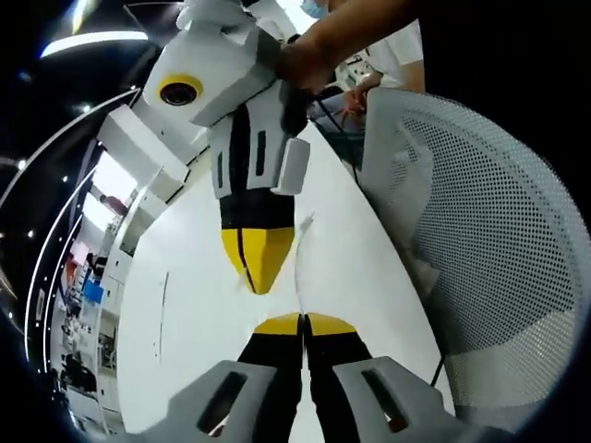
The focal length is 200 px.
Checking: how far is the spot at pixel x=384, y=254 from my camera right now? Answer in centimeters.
23.9

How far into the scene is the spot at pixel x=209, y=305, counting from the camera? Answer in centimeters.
33.9

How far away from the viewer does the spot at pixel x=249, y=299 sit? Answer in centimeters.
30.2

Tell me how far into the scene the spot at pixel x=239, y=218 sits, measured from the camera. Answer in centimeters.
12.0

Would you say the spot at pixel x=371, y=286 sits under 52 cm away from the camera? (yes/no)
Yes.

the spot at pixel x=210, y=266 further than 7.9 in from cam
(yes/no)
Yes.

